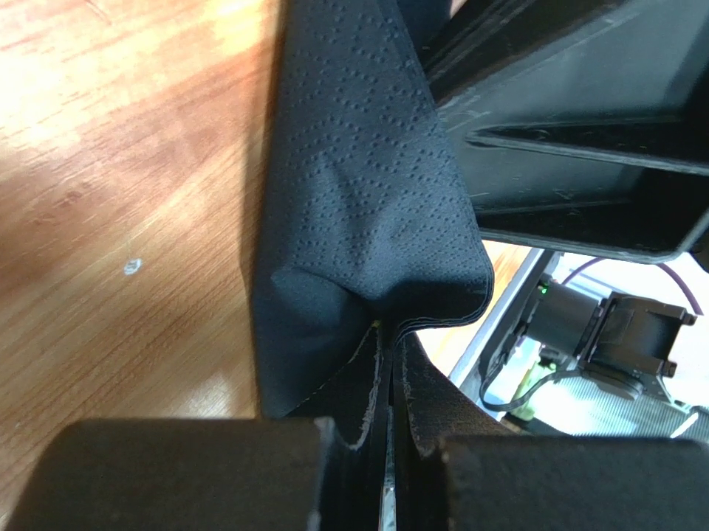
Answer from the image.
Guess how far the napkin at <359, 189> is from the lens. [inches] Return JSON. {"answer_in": 3.6}
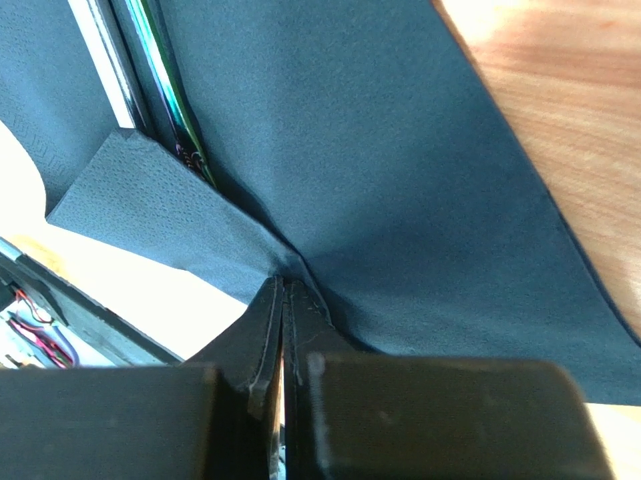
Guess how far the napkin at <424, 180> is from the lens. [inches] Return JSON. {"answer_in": 3.7}
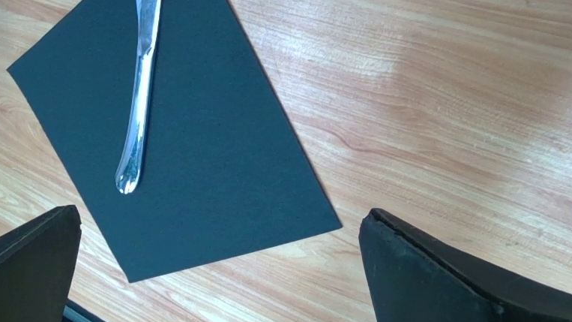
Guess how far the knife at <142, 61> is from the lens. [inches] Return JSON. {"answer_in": 11.8}
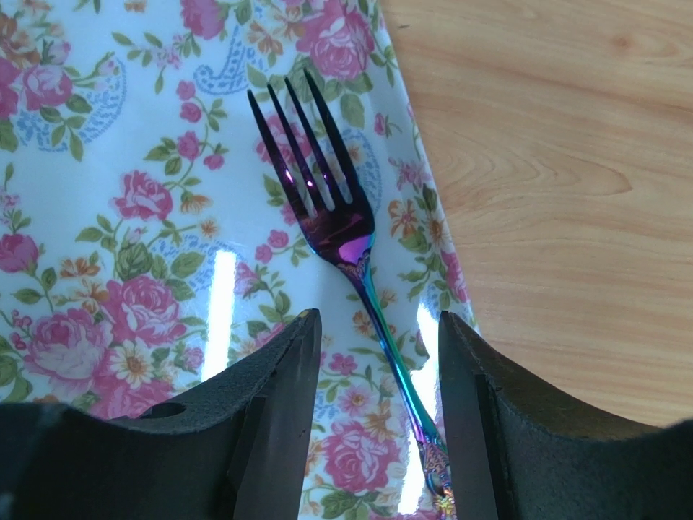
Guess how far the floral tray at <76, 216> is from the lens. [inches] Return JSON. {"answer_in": 6.9}
